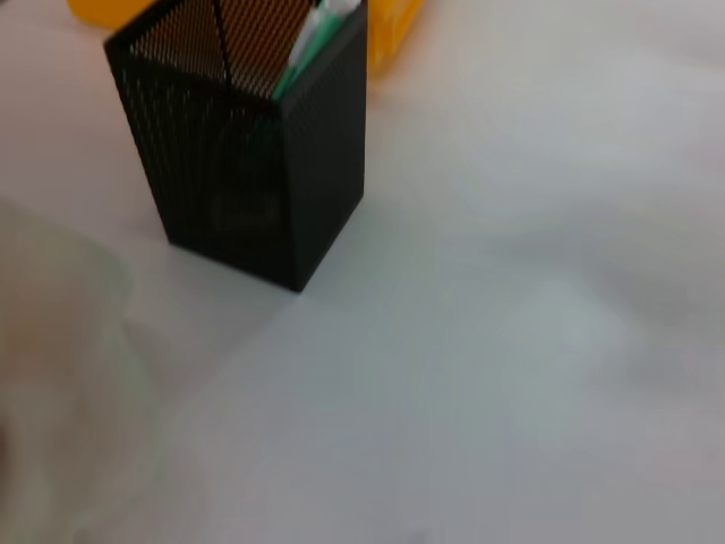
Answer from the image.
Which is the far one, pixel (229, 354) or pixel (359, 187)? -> pixel (359, 187)
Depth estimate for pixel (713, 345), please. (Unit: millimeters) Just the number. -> 293
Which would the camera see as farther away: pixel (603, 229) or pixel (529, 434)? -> pixel (603, 229)
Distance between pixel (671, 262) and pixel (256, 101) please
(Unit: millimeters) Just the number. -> 208
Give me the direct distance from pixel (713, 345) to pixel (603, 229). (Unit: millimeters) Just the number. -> 72
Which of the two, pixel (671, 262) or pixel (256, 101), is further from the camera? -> pixel (671, 262)
